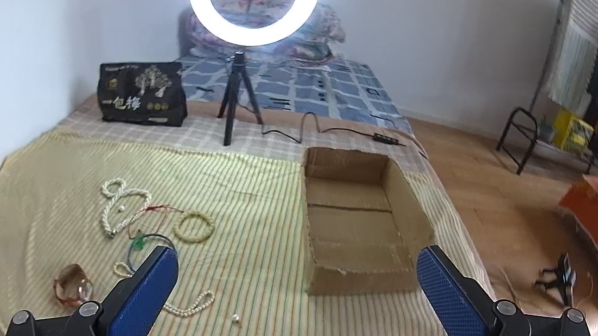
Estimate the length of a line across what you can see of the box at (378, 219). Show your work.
Actual span: about 18.2 cm
Endpoints: (307, 221), (427, 218)
Span in the image = sqrt((427 - 307)^2 + (221 - 218)^2) = 120 px
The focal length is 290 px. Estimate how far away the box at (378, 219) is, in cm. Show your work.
Distance = focal length * actual span / span in the image = 290 * 18.2 / 120 = 44.0 cm
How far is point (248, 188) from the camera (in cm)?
48.2
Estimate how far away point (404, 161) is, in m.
0.640
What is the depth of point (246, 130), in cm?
66.0
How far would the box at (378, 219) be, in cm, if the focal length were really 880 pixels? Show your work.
Distance = focal length * actual span / span in the image = 880 * 18.2 / 120 = 133.5 cm
